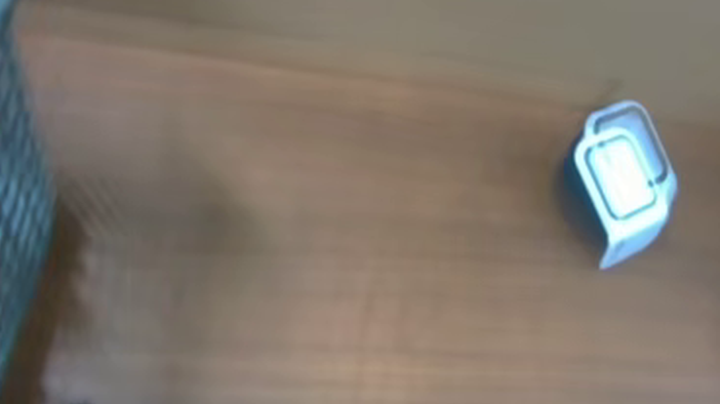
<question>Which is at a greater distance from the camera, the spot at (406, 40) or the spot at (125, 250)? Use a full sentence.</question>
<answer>Of the spot at (406, 40) and the spot at (125, 250), the one farther from the camera is the spot at (406, 40).</answer>
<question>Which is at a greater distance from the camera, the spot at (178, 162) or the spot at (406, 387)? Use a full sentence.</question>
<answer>Of the spot at (178, 162) and the spot at (406, 387), the one farther from the camera is the spot at (178, 162).</answer>
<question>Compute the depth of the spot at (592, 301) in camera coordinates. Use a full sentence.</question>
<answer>From the viewpoint of this photo, the spot at (592, 301) is 0.619 meters away.</answer>
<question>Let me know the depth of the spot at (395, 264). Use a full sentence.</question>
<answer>The spot at (395, 264) sits 0.618 meters from the camera.</answer>
